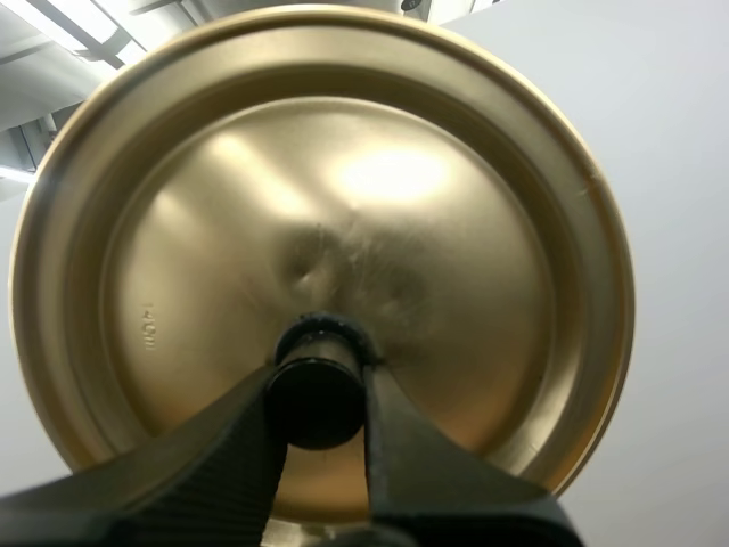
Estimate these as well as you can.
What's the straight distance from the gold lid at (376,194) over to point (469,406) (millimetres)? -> 84 millimetres.
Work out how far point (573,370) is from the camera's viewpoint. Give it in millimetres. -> 152 millimetres.
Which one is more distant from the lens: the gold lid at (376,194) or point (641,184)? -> Point (641,184).
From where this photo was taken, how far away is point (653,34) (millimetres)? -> 393 millimetres.
